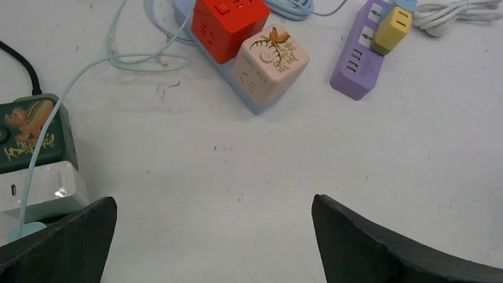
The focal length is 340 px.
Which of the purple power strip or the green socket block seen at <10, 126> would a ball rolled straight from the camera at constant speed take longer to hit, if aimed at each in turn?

the purple power strip

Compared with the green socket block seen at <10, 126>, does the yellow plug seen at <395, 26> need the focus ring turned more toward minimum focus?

no

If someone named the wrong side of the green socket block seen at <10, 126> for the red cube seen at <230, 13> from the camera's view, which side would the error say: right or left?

left

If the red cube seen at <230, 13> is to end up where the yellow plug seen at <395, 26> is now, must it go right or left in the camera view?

right

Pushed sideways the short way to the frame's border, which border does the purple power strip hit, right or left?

right

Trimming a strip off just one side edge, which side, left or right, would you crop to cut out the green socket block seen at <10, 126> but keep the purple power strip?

left

